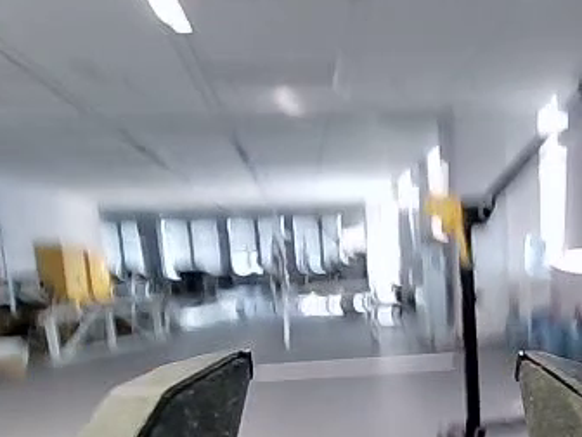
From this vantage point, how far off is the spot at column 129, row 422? About 6.7 centimeters
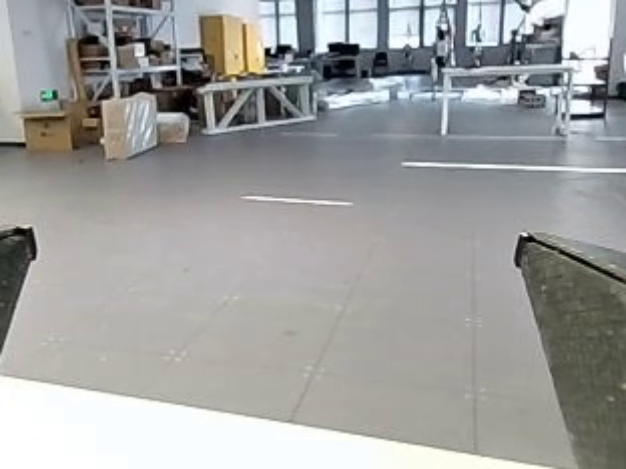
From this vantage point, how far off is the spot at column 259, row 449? About 45.1 centimeters
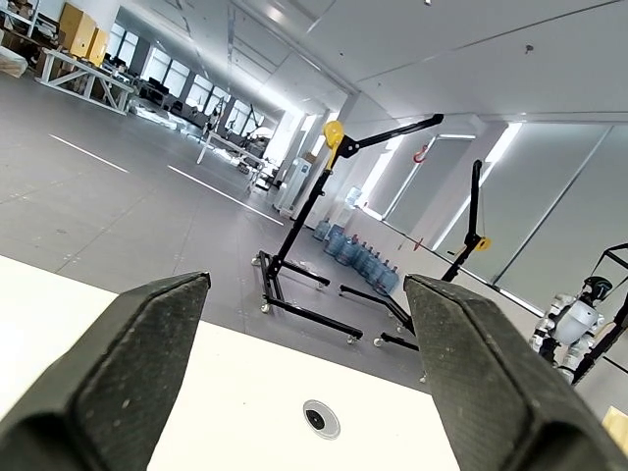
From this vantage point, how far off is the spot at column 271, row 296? About 221.1 centimeters
